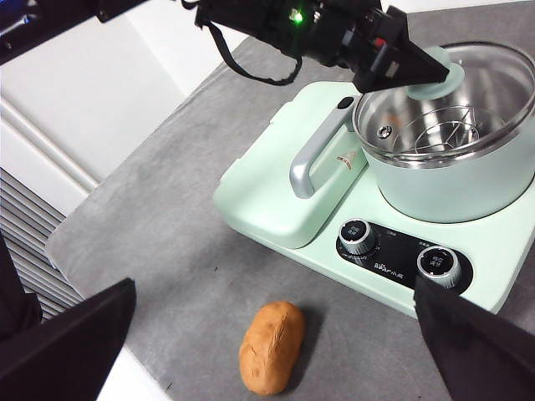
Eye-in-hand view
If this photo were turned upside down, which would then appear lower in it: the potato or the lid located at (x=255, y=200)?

the lid

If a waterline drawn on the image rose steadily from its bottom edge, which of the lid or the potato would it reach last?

the lid

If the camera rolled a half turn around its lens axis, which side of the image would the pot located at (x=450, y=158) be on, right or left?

left

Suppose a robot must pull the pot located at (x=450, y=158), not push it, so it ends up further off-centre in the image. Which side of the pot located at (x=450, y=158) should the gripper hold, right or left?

right

